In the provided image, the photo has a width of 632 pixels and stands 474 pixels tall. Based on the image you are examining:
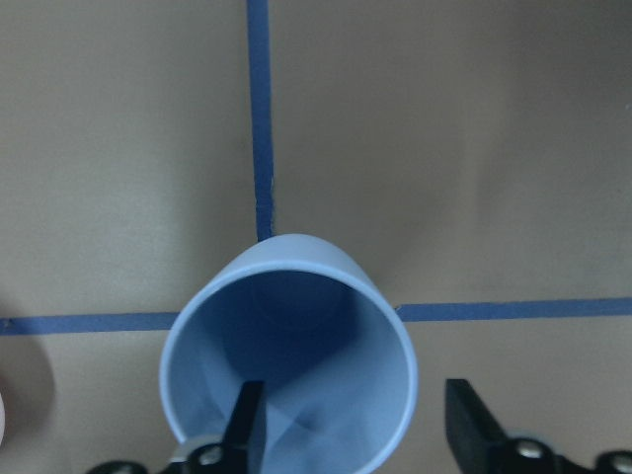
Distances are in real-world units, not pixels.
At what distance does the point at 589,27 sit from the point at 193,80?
0.197 metres

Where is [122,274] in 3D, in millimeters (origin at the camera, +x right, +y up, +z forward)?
(-105, -19, 245)

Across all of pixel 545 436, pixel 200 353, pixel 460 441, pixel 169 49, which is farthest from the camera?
pixel 545 436

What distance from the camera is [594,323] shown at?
25.6 centimetres

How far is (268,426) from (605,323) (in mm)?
199

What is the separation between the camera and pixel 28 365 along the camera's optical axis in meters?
0.253

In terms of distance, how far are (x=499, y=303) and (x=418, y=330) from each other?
1.84 inches

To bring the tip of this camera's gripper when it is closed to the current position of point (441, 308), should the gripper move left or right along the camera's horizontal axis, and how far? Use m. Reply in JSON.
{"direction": "right", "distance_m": 0.056}

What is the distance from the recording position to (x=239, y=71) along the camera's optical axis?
0.742 ft

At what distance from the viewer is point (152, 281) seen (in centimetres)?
24.6

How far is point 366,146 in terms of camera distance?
0.235 meters

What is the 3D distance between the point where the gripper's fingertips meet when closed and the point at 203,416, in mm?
52

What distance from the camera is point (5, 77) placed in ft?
0.737

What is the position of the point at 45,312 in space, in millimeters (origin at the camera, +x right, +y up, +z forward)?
(-148, -40, 248)

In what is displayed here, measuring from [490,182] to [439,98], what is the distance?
51 mm

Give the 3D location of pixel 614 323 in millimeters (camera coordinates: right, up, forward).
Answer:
(166, -47, 256)

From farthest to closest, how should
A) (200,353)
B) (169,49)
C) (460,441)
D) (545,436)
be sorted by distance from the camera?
(545,436), (169,49), (200,353), (460,441)

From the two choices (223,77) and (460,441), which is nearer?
(460,441)

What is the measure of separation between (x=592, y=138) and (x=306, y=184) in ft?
0.491

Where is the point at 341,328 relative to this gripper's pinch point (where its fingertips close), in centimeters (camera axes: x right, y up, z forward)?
(-0.1, 1.1, 7.7)

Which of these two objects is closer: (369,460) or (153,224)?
(369,460)

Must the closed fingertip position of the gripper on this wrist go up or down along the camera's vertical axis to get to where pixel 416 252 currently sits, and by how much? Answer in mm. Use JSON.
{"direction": "up", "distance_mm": 50}

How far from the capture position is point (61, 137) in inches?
9.09

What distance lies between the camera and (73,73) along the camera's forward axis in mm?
225

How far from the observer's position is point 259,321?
0.784ft

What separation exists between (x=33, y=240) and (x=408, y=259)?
0.653 feet

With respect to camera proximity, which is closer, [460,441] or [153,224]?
[460,441]
